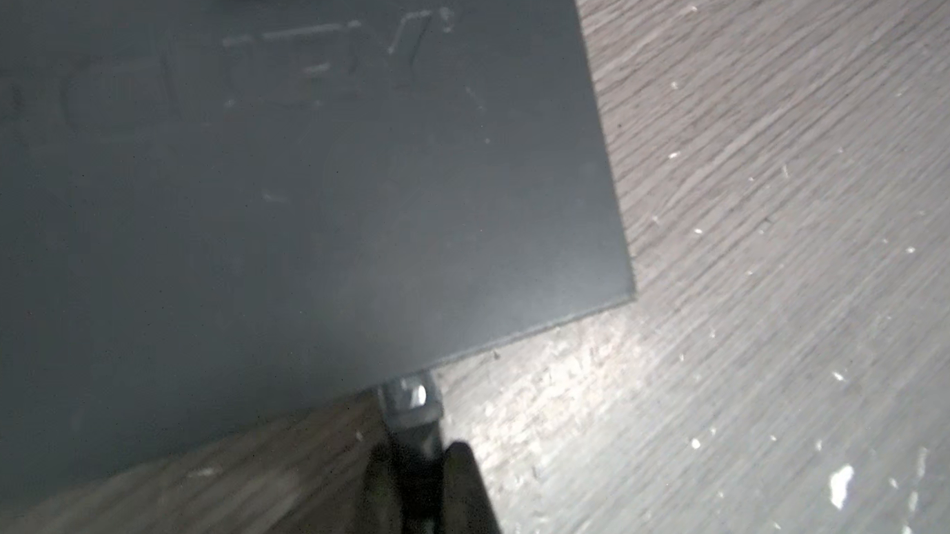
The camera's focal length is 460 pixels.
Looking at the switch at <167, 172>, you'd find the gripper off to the right in this shot.
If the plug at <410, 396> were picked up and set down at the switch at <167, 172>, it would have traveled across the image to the left.
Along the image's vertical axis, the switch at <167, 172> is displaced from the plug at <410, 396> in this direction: up.
